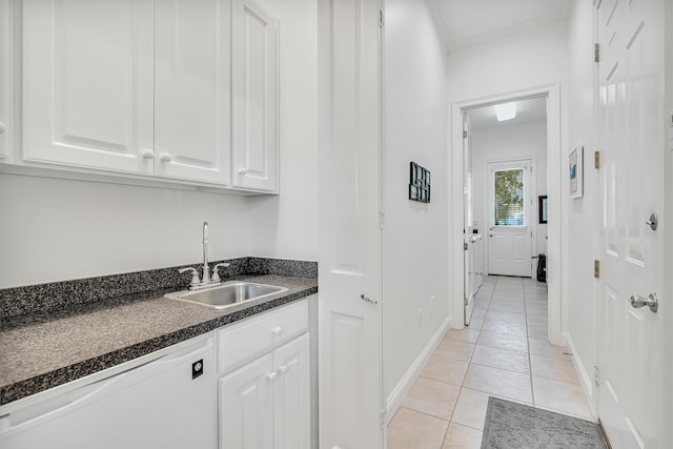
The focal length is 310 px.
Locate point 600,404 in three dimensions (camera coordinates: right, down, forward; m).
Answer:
(1.54, 1.05, 1.78)

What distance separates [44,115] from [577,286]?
11.0 feet

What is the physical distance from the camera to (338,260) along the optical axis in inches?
59.1

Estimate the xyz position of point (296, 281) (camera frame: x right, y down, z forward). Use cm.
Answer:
(-24, 33, 179)

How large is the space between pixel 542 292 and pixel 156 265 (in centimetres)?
546

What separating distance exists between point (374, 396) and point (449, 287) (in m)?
2.26

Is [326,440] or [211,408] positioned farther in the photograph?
[326,440]

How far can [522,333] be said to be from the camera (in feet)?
10.5

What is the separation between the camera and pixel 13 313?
1112 mm

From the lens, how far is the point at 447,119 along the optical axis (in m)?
3.38

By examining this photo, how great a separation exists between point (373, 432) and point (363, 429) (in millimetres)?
52

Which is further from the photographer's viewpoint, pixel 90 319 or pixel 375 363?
pixel 375 363

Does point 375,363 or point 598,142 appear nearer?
point 375,363

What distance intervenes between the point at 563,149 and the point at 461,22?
5.22 feet

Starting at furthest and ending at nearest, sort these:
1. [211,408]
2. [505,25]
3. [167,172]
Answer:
1. [505,25]
2. [167,172]
3. [211,408]

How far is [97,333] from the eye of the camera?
0.94 m

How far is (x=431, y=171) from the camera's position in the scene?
2.84m

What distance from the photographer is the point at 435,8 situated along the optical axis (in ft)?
9.33

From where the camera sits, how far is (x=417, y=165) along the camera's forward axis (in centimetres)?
239

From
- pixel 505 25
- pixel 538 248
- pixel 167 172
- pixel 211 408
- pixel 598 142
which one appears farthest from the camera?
pixel 538 248

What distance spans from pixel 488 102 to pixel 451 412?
292 centimetres

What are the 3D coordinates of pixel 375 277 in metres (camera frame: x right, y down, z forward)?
(0.18, 0.24, 1.38)

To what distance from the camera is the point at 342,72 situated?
1.47m
